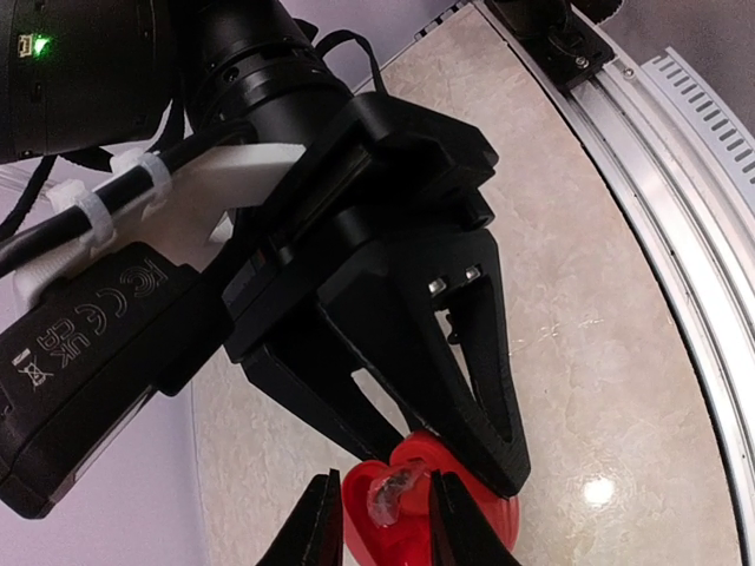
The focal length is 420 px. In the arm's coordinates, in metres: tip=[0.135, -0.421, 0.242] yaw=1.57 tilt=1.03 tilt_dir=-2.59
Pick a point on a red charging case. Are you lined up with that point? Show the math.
Red charging case: at (407, 519)
Going straight down, the gripper lands at: (383, 489)
Gap right in the image ≈ -0.001 m
Gap up in the image ≈ -0.010 m
Image right, in the arm's axes = (cos(yaw), sin(yaw)) = (cos(1.57), sin(1.57)) = (0.001, 1.000)
Image up, in the arm's axes = (-sin(yaw), cos(yaw)) = (-1.000, 0.001)
Move = gap right · image right + gap up · image up = -0.001 · (0.001, 1.000) + (-0.010) · (-1.000, 0.001) = (0.010, -0.001) m
Target = tip + move = (0.135, -0.421) + (0.010, -0.001) = (0.145, -0.422) m
Distance to move = √(0.010² + (-0.001)²) = 0.010 m
Lined up (within 0.02 m)? 0.010 < 0.02, so yes
